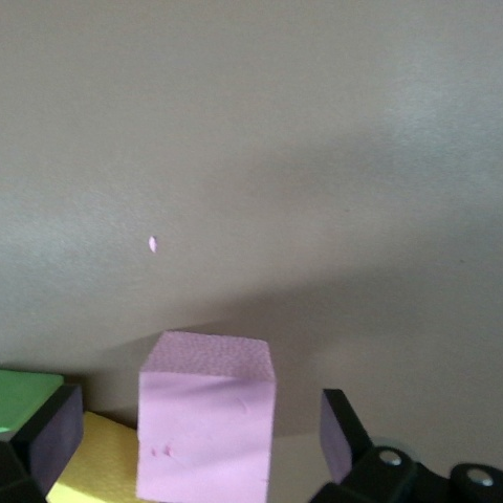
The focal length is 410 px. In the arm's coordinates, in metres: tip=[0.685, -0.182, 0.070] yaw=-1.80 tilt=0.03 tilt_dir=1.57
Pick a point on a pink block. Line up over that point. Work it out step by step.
Pink block: pixel (206, 385)
Spot straight below the gripper: (205, 393)
Error right in the picture ~ 0.000 m
Error up in the picture ~ 0.004 m
Picture right, in the arm's axes = (cos(yaw), sin(yaw)) = (cos(-1.80), sin(-1.80)) = (-0.227, -0.974)
Picture up, in the arm's axes = (-sin(yaw), cos(yaw)) = (0.974, -0.227)
Move = error right * picture right + error up * picture up = 0.000 * (-0.227, -0.974) + 0.004 * (0.974, -0.227) = (0.004, -0.001) m
Target = tip + move = (0.685, -0.182) + (0.004, -0.001) = (0.689, -0.183) m
Distance to move = sqrt(0.004**2 + (-0.001)**2) = 0.004 m
Already lined up (within 0.02 m)? 0.004 < 0.02, so yes
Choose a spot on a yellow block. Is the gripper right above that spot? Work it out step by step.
Yellow block: pixel (100, 474)
Spot straight below the gripper: (205, 393)
Error right in the picture ~ -0.058 m
Error up in the picture ~ -0.051 m
Picture right, in the arm's axes = (cos(yaw), sin(yaw)) = (cos(-1.80), sin(-1.80)) = (-0.227, -0.974)
Picture up, in the arm's axes = (-sin(yaw), cos(yaw)) = (0.974, -0.227)
Move = error right * picture right + error up * picture up = -0.058 * (-0.227, -0.974) + (-0.051) * (0.974, -0.227) = (-0.037, 0.068) m
Target = tip + move = (0.685, -0.182) + (-0.037, 0.068) = (0.648, -0.114) m
Distance to move = sqrt((-0.037)**2 + 0.068**2) = 0.077 m
Lined up (within 0.02 m)? 0.077 >= 0.02, so no
